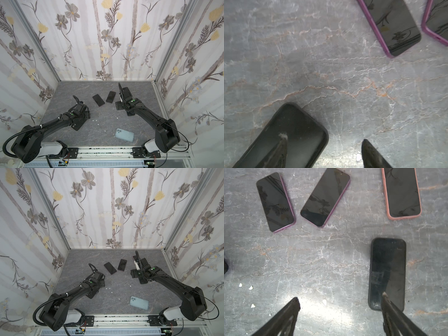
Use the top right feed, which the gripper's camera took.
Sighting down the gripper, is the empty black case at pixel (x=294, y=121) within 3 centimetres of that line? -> No.
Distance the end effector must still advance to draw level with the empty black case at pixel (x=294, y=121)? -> 4.0 centimetres.
